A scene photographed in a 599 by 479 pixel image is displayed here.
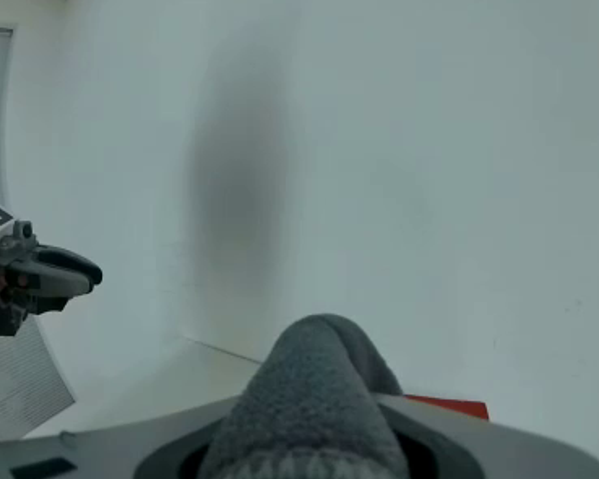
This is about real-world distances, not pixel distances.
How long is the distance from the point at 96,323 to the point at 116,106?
737 mm

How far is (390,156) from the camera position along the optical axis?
1.154ft

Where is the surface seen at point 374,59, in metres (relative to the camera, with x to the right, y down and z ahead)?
(0.111, -0.284, 0.334)

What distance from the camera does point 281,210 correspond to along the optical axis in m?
0.46

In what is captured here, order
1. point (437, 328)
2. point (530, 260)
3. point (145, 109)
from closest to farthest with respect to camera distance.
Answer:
point (530, 260), point (437, 328), point (145, 109)

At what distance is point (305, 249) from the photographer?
44.6 cm

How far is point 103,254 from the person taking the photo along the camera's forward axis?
710mm

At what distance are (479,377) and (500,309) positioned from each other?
13.6 centimetres

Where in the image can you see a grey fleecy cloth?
[312,422]

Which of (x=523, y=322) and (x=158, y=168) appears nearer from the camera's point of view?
(x=523, y=322)

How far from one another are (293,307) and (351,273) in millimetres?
149

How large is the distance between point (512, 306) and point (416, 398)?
0.24 metres

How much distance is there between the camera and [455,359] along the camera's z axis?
34.3 cm

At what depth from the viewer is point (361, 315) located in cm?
41.6

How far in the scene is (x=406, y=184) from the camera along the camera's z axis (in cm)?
34.8

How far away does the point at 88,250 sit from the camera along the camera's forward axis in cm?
71.1

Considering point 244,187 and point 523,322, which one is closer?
point 523,322

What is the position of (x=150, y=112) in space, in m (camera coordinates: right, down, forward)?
(-0.393, -0.342, 0.574)
